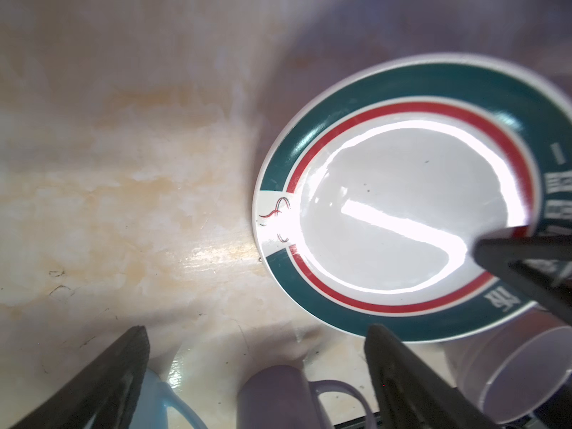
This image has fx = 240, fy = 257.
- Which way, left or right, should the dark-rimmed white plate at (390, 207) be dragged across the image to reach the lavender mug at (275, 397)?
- Left.
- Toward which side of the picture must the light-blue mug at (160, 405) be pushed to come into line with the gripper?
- Right.
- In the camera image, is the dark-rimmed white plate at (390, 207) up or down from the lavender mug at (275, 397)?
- Up.
